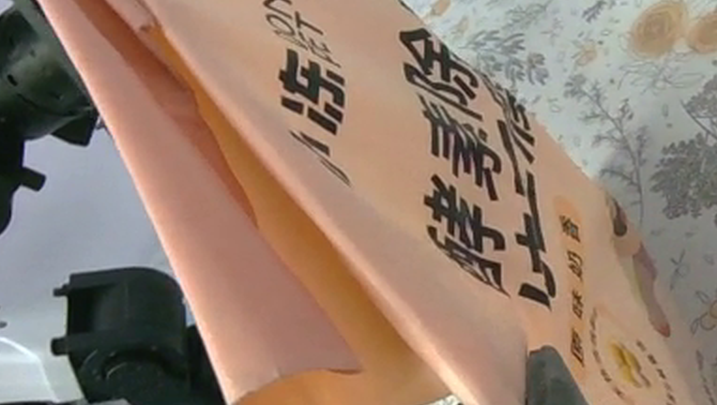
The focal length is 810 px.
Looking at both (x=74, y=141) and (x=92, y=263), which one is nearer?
(x=74, y=141)

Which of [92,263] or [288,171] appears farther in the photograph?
[92,263]

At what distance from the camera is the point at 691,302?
0.378m

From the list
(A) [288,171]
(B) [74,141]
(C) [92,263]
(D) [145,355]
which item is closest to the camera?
(A) [288,171]

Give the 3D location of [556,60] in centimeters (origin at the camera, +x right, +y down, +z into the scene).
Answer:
(13.1, -9.4, 53.1)

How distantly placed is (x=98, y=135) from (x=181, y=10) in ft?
2.438

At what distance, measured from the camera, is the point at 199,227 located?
116 millimetres

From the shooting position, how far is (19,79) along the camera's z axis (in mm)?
416

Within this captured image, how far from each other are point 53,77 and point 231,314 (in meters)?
0.325

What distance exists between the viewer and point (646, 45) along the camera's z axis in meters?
0.469

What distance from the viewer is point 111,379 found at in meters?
0.566

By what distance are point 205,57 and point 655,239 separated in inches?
13.26

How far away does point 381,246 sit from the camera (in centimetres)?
11.7

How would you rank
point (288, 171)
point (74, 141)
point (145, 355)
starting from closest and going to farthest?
point (288, 171) → point (74, 141) → point (145, 355)

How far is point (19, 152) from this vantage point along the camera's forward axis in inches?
18.37

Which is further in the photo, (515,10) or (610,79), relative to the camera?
(515,10)

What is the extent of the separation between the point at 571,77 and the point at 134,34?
1.376ft

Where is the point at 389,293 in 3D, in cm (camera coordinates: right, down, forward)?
(0.4, 1.2, 11.0)

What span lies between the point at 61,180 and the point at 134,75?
30.35 inches

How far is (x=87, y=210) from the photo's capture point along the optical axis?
2.892ft

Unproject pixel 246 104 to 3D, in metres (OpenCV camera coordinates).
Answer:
(-0.015, -0.014, 0.123)

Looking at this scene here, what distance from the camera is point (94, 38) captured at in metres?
0.128
